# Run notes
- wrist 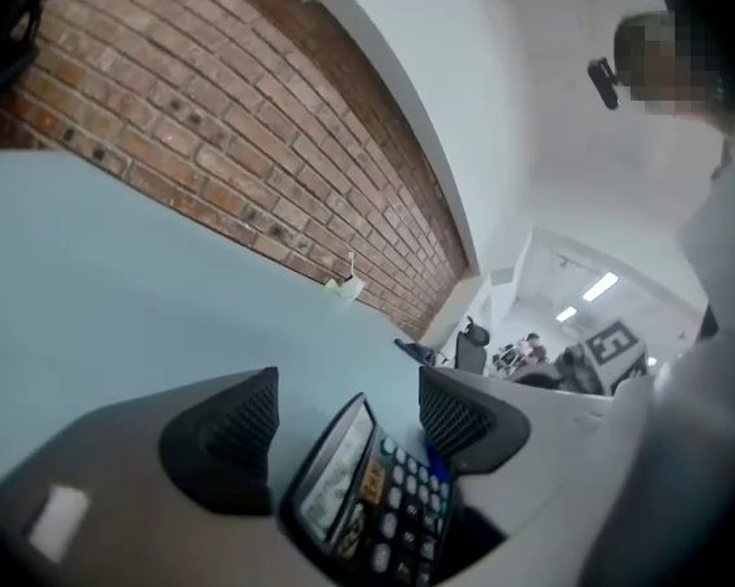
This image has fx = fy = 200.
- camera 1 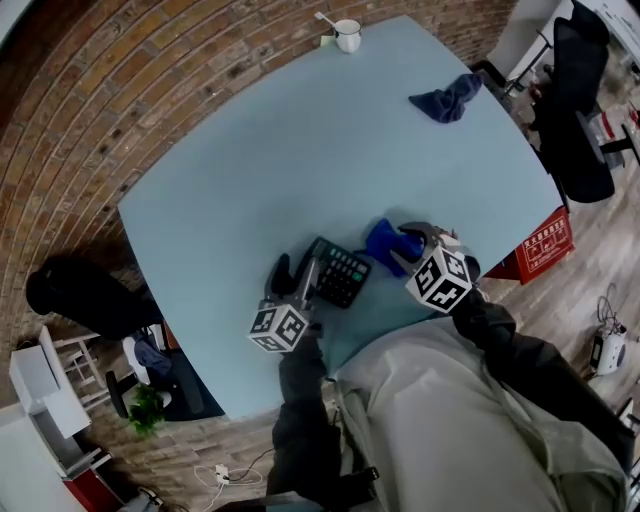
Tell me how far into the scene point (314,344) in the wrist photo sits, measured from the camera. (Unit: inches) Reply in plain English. The camera is separated from point (314,344) in the wrist photo by 12.0 inches.
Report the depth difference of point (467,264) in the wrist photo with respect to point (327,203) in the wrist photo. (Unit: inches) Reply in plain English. Subtracting the depth of point (327,203) in the wrist photo from that of point (467,264) in the wrist photo gives 41.6 inches.
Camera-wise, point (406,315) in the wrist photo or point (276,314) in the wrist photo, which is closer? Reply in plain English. Between point (276,314) in the wrist photo and point (406,315) in the wrist photo, the nearer to the camera turns out to be point (276,314) in the wrist photo.
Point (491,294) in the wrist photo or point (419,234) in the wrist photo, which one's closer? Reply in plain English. Measured from the camera, the closer of point (419,234) in the wrist photo and point (491,294) in the wrist photo is point (419,234) in the wrist photo.
